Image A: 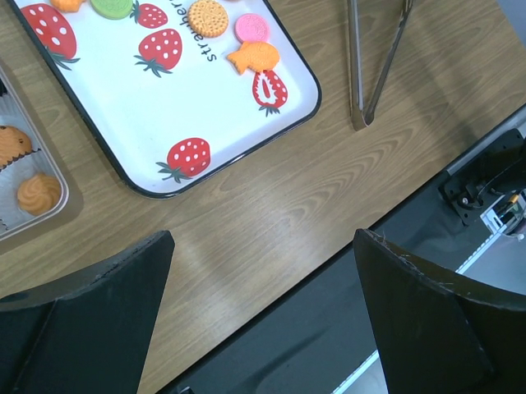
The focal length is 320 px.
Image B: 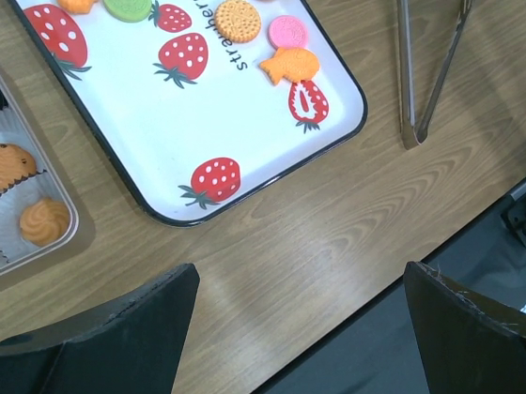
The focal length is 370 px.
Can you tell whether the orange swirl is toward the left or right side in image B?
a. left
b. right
a
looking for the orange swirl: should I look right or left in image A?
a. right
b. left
b
